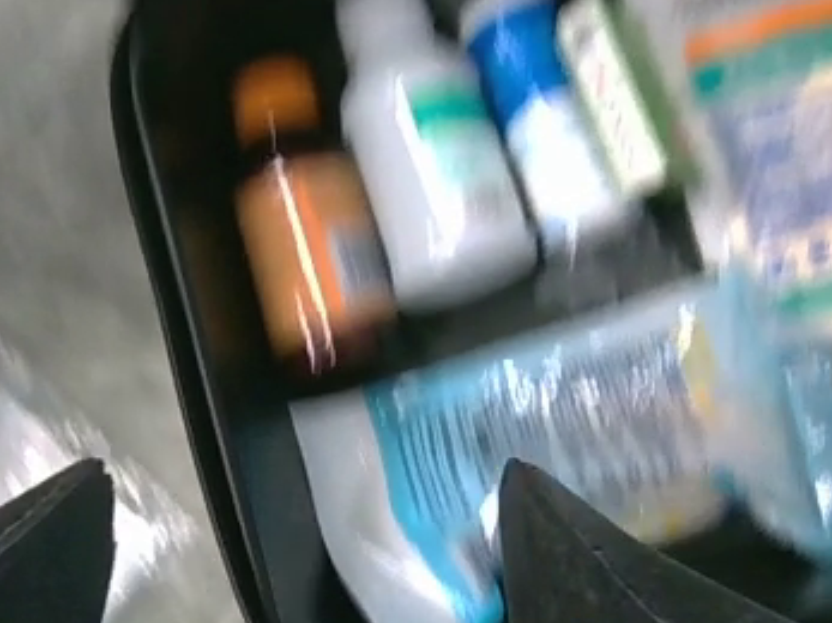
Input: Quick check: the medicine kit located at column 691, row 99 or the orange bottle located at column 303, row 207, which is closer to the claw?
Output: the orange bottle
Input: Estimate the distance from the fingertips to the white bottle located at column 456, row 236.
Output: about 0.114 m
